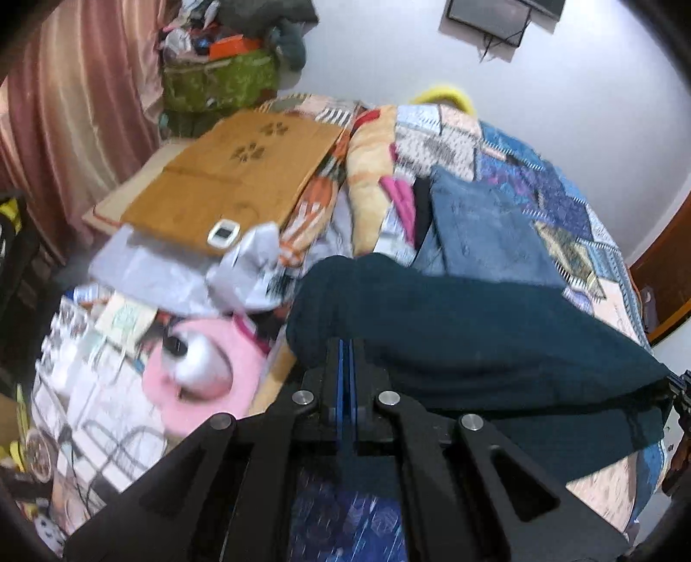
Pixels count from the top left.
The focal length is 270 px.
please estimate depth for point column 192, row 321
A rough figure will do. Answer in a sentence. Relative to the camera, point column 192, row 321 sits at a depth of 0.37m.
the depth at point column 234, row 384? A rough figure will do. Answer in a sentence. In this image, the depth of point column 234, row 384 is roughly 0.33m.
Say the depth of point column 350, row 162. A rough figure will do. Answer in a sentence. The photo places point column 350, row 162 at a depth of 0.53m.
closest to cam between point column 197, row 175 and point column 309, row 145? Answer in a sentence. Of point column 197, row 175 and point column 309, row 145, the one in front from the camera's view is point column 197, row 175.
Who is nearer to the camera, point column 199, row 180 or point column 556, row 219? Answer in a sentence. Comparing point column 199, row 180 with point column 556, row 219, the nearer to the camera is point column 199, row 180.
